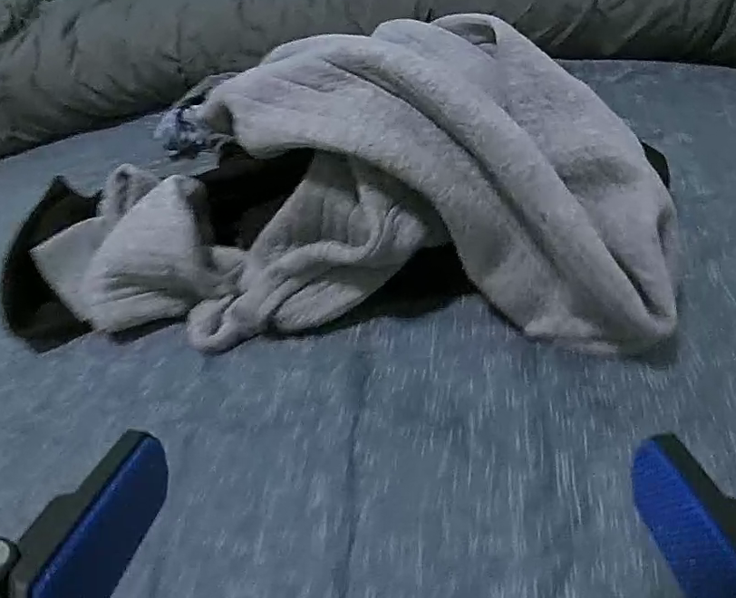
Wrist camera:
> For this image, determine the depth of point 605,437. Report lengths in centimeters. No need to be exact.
30 cm
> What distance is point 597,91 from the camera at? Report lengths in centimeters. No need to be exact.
57 cm
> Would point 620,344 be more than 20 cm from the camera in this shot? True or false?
true
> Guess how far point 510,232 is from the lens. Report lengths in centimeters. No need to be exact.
33 cm
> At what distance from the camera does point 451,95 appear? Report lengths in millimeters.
306 mm
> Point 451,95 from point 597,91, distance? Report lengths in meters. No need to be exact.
0.36 m
